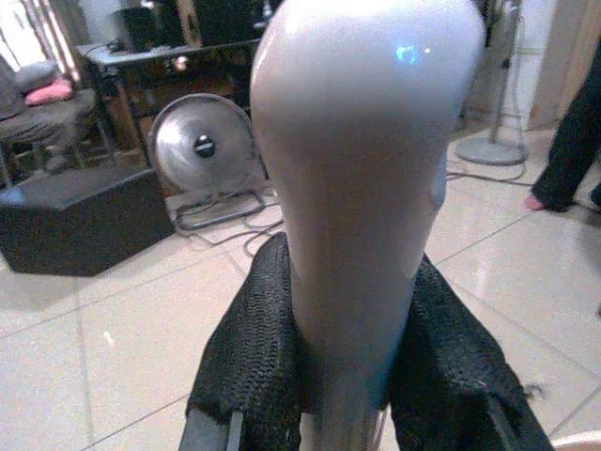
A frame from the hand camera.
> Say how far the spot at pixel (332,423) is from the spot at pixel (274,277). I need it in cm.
about 3.2 cm
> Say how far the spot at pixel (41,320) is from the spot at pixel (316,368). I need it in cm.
about 134.8 cm
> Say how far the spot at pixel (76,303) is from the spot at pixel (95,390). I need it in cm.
about 35.7 cm
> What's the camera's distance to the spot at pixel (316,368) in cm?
about 6.4 cm
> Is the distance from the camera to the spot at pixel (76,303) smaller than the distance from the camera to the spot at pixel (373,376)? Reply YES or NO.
NO
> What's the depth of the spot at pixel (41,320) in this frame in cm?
about 113.6 cm
